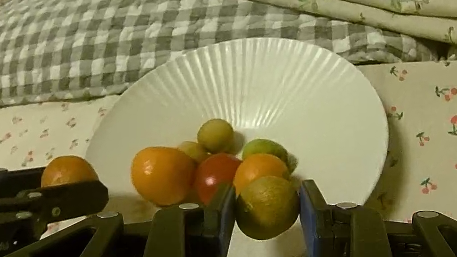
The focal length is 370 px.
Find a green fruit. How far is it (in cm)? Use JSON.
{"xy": [266, 207], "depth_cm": 12.7}
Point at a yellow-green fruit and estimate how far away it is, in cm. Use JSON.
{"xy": [216, 134], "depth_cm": 27.0}
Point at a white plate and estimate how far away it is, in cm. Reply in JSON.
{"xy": [294, 94], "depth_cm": 28.9}
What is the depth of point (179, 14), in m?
0.366
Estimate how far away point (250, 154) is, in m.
0.243
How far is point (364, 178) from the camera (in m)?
0.204
